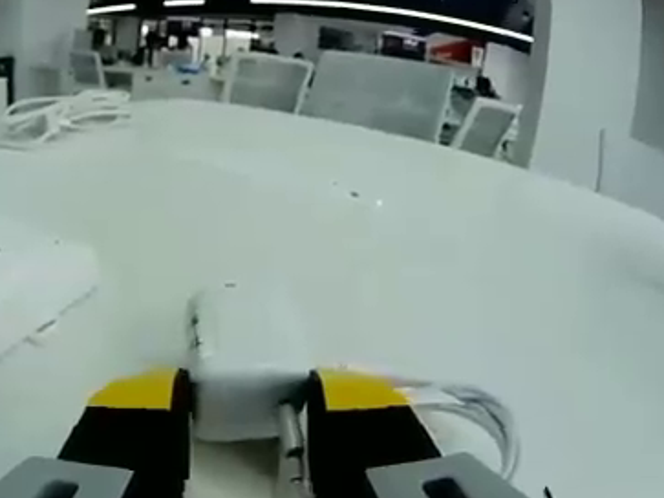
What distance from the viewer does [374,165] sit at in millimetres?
530

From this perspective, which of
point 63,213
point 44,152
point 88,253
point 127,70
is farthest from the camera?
point 127,70

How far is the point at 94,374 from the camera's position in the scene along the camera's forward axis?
124 millimetres

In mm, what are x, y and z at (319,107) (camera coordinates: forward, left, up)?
(1137, 30, 433)

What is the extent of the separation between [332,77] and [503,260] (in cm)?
97.6

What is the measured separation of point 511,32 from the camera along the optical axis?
403.0 centimetres

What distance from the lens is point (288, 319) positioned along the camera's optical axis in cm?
14.1

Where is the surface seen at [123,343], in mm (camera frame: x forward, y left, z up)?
(144, 86, -43)

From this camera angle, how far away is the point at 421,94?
981 millimetres

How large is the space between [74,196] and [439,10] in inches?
203.16

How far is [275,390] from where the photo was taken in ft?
0.38

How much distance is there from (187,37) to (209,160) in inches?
191.70

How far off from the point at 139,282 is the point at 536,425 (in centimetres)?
20.9

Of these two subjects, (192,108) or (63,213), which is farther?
(192,108)

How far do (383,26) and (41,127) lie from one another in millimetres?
4999

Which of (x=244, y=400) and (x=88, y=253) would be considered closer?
(x=244, y=400)

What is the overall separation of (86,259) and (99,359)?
0.06m

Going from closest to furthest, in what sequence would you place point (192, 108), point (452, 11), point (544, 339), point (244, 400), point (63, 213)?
1. point (244, 400)
2. point (544, 339)
3. point (63, 213)
4. point (192, 108)
5. point (452, 11)

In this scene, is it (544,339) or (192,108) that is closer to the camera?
(544,339)

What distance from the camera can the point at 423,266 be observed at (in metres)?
0.27

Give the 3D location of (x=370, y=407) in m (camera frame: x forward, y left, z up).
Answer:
(0.091, -0.011, -0.039)

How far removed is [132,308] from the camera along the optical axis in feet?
0.54

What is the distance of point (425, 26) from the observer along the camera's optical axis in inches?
172.72
